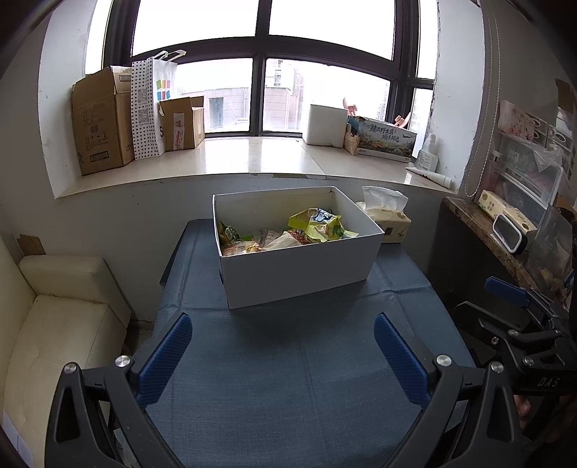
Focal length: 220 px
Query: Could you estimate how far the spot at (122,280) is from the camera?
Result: 684 mm
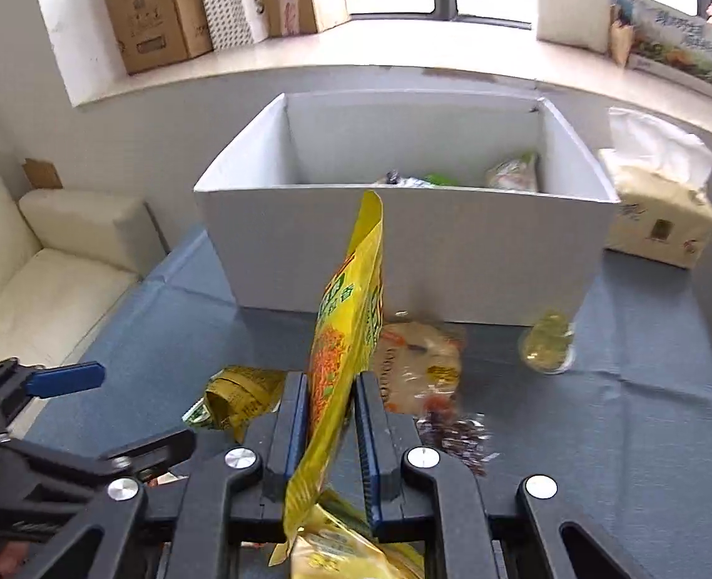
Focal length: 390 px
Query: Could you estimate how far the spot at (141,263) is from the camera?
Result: 799 mm
